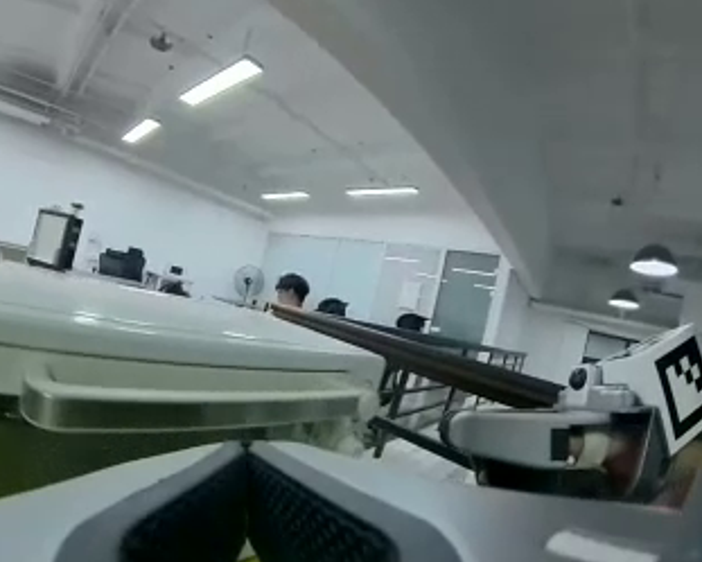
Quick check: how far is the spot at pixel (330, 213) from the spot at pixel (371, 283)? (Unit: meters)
Approximately 1.574 meters.
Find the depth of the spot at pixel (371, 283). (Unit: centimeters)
Approximately 611.1 centimeters.
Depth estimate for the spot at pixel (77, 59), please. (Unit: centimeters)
Approximately 291.2 centimeters.
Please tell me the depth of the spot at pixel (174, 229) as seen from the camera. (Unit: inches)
Approximately 215.9 inches.
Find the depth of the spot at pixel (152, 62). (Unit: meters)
Approximately 3.275 meters.
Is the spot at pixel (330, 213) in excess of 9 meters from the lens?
No.
